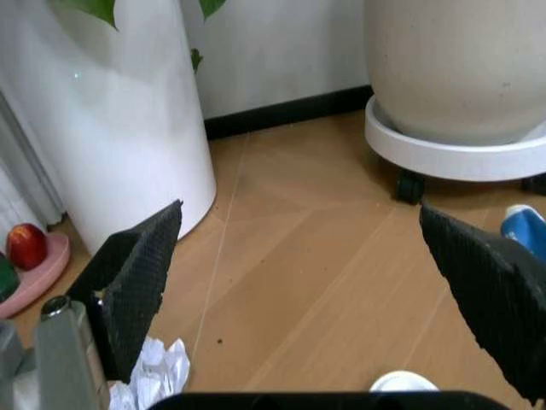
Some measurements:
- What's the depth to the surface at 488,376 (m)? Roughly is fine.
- ~0.33 meters
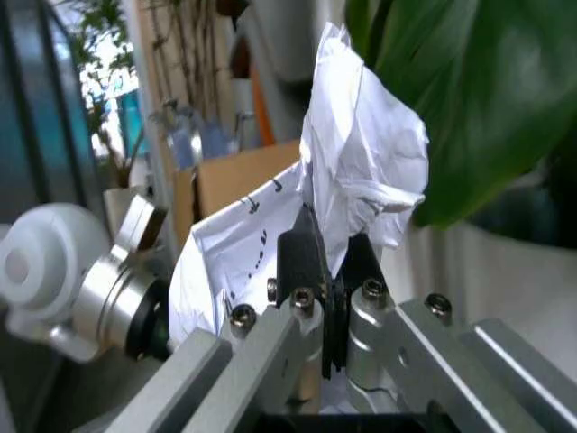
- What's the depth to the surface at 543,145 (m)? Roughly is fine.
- ~0.21 meters
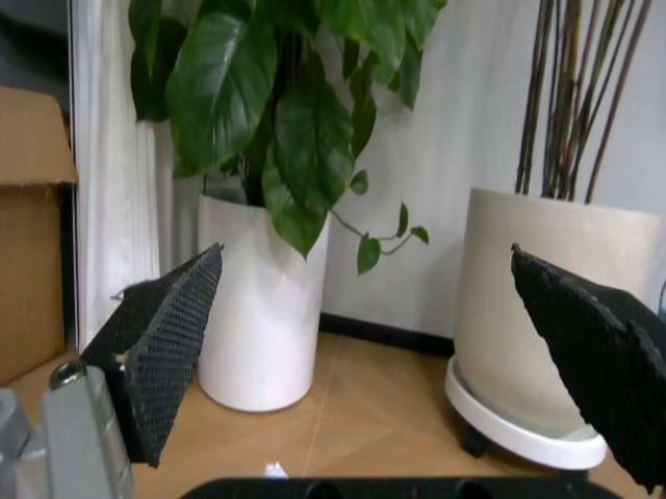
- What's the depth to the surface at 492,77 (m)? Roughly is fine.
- ~1.18 meters
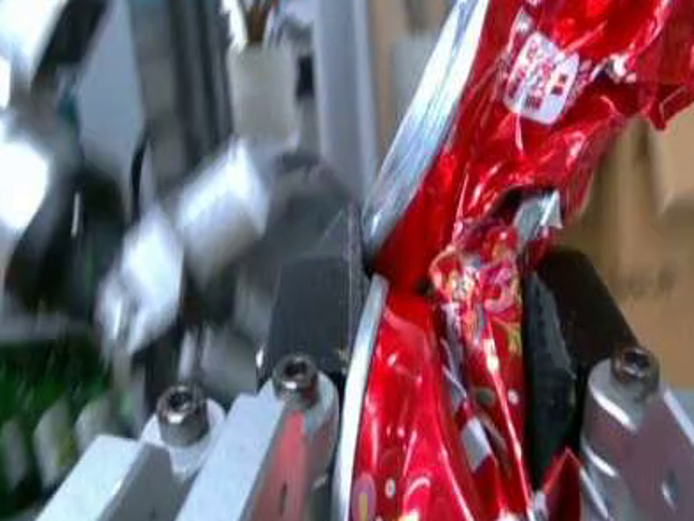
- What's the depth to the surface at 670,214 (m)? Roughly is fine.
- ~0.59 meters
